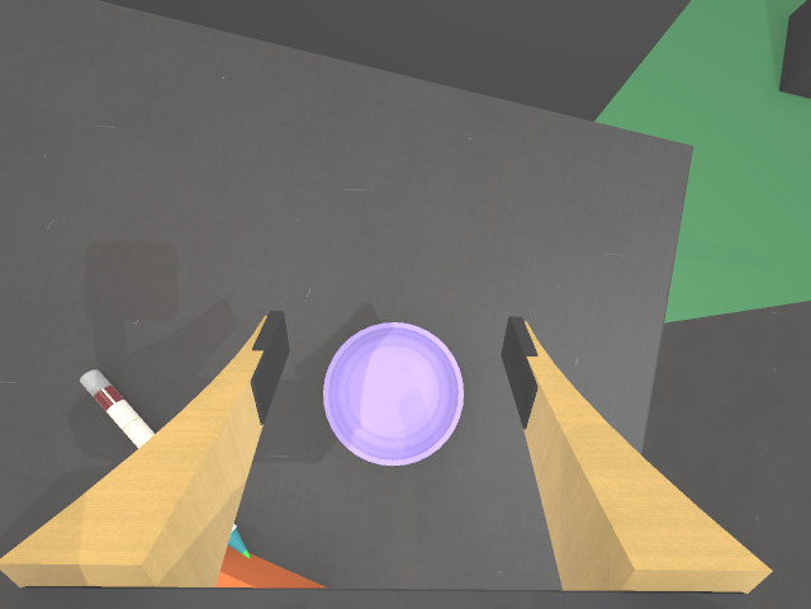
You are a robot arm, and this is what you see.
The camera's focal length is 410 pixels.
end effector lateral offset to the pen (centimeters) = 15.3 to the left
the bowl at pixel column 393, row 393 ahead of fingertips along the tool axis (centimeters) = 5.7
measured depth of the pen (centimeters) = 23.3
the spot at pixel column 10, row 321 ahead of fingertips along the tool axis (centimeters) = 8.9
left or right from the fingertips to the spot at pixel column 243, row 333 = left
